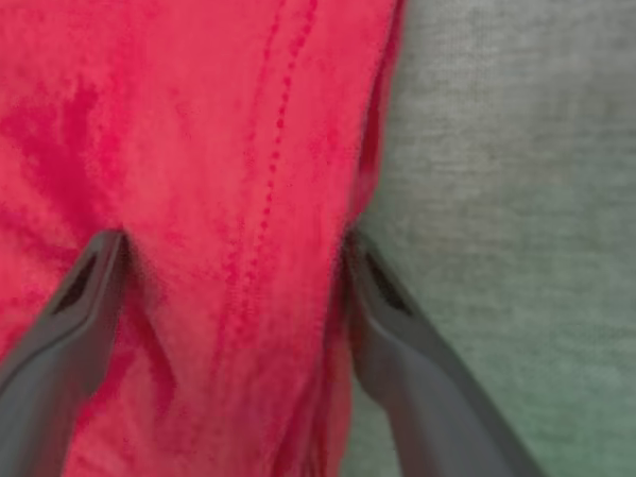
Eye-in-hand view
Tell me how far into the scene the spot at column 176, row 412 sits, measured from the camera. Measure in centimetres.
The camera is 10.2 centimetres from the spot at column 176, row 412.
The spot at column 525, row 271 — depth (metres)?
I'd estimate 0.092 metres.
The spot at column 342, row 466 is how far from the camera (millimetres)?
Roughly 103 millimetres.
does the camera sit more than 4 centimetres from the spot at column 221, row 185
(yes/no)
Yes.
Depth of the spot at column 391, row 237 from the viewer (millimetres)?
I'd say 94 millimetres.
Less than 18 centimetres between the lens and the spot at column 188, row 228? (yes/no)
Yes.
